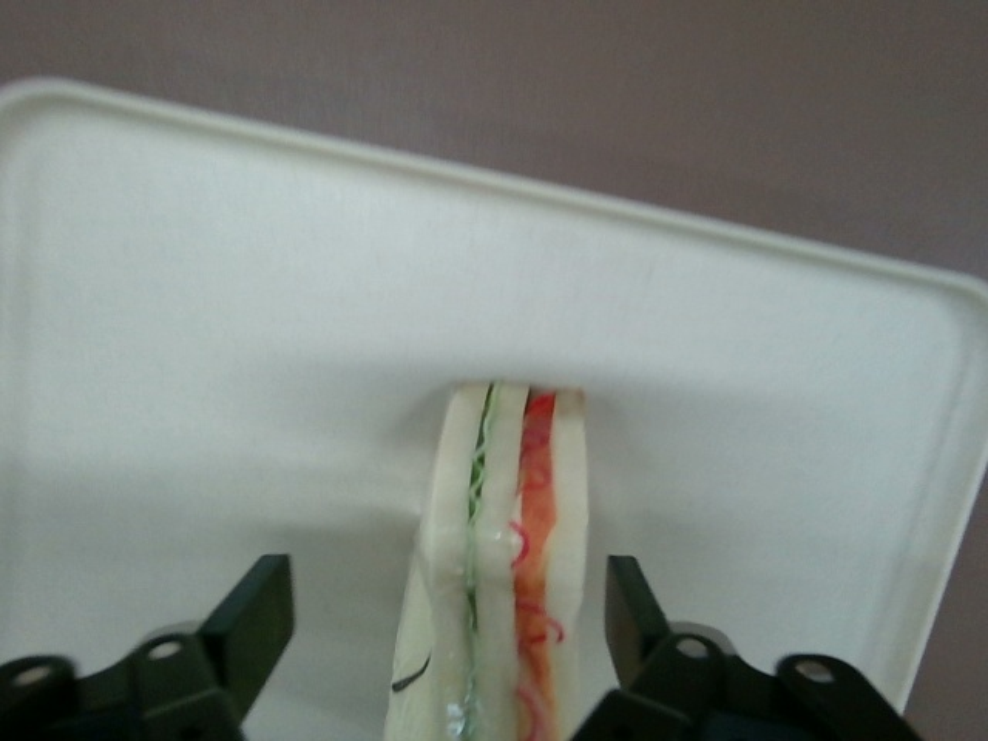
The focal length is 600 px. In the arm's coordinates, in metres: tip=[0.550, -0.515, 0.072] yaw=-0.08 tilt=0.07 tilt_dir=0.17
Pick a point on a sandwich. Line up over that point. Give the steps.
Sandwich: pixel (502, 573)
Spot straight below the gripper: (453, 562)
Offset right in the image ≈ 0.014 m
Offset up in the image ≈ -0.002 m
Image right, in the arm's axes = (cos(yaw), sin(yaw)) = (cos(-0.08), sin(-0.08)) = (0.997, -0.080)
Image up, in the arm's axes = (-sin(yaw), cos(yaw)) = (0.080, 0.997)
Move = offset right × image right + offset up × image up = 0.014 × (0.997, -0.080) + (-0.002) × (0.080, 0.997) = (0.014, -0.003) m
Goal = tip + move = (0.550, -0.515) + (0.014, -0.003) = (0.564, -0.518) m
Length of the move = √(0.014² + (-0.003)²) = 0.014 m
Lined up to begin with (within 0.02 m)? 0.014 < 0.02, so yes
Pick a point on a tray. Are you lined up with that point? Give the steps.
Tray: pixel (186, 309)
Spot straight below the gripper: (453, 562)
Offset right in the image ≈ -0.092 m
Offset up in the image ≈ 0.071 m
Image right, in the arm's axes = (cos(yaw), sin(yaw)) = (cos(-0.08), sin(-0.08)) = (0.997, -0.080)
Image up, in the arm's axes = (-sin(yaw), cos(yaw)) = (0.080, 0.997)
Move = offset right × image right + offset up × image up = -0.092 × (0.997, -0.080) + 0.071 × (0.080, 0.997) = (-0.086, 0.078) m
Goal = tip + move = (0.550, -0.515) + (-0.086, 0.078) = (0.464, -0.437) m
Length of the move = √((-0.086)² + 0.078²) = 0.116 m
Lined up (within 0.02 m)? 0.116 ≥ 0.02, so no
